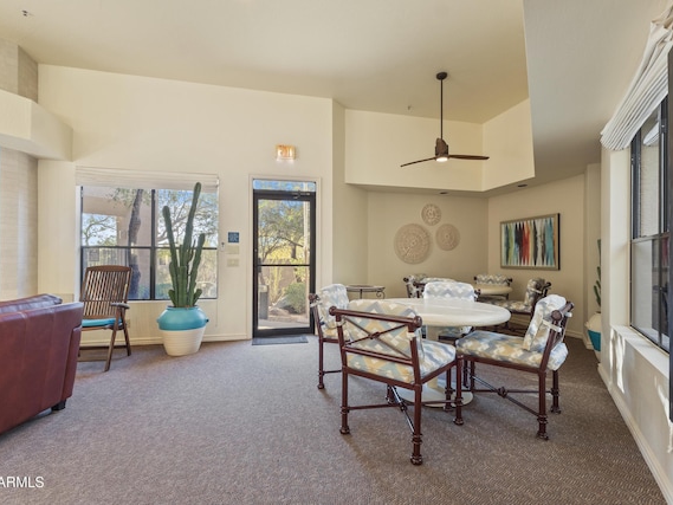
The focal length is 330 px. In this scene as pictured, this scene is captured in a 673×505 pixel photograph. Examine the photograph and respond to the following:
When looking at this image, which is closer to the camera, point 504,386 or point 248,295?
point 504,386

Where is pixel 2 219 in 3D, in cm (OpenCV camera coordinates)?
(-356, -35, 353)

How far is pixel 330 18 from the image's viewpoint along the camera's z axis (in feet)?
9.98

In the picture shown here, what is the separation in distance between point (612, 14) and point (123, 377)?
4429 mm

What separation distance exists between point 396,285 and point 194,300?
3209 mm

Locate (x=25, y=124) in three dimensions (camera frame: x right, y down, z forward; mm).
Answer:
(-3098, -1272, 3293)

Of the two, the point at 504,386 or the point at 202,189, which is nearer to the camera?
the point at 504,386

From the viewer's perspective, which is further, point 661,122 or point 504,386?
point 504,386

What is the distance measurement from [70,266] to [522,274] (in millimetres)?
6442

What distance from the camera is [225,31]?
10.7 feet

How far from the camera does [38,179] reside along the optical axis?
12.9 ft

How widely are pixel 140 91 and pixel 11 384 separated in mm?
3610

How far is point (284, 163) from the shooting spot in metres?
4.56

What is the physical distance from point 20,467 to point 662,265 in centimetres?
400

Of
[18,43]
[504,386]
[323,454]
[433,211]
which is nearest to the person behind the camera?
[323,454]

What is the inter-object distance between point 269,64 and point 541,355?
3946mm

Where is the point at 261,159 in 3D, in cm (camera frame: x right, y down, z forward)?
(-102, -128, 450)

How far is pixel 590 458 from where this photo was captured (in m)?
1.84

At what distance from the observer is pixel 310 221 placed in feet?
15.6

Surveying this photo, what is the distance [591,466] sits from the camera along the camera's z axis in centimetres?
177

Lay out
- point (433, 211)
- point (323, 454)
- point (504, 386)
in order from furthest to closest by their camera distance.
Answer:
point (433, 211), point (504, 386), point (323, 454)

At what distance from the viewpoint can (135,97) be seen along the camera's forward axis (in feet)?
13.6

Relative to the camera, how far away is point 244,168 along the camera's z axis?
4.46 meters
